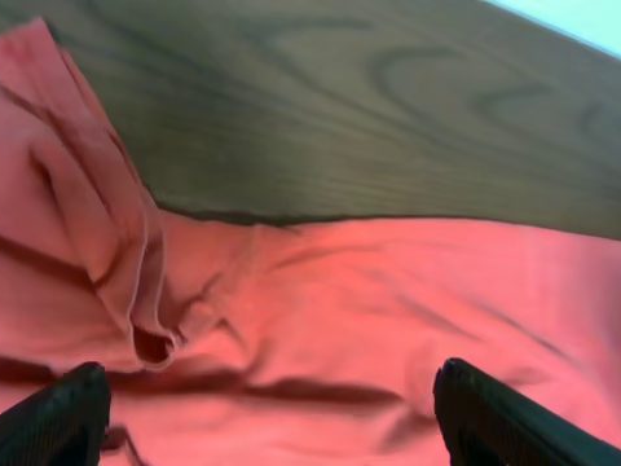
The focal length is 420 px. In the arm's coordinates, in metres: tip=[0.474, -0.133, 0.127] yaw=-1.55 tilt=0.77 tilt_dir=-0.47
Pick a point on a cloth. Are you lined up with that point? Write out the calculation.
Cloth: at (272, 335)
Where the gripper would land if it went straight down: (167, 350)
Gap right in the picture ≈ 0.059 m
Gap up in the picture ≈ 0.006 m
Picture right, in the arm's axes = (cos(yaw), sin(yaw)) = (cos(-1.55), sin(-1.55)) = (0.021, -1.000)
Picture up, in the arm's axes = (-sin(yaw), cos(yaw)) = (1.000, 0.021)
Move = gap right × picture right + gap up × picture up = 0.059 × (0.021, -1.000) + 0.006 × (1.000, 0.021) = (0.007, -0.059) m
Target = tip + move = (0.474, -0.133) + (0.007, -0.059) = (0.481, -0.192) m
Distance to move = √(0.007² + (-0.059)²) = 0.059 m
Lined up (within 0.02 m)? 0.059 ≥ 0.02, so no
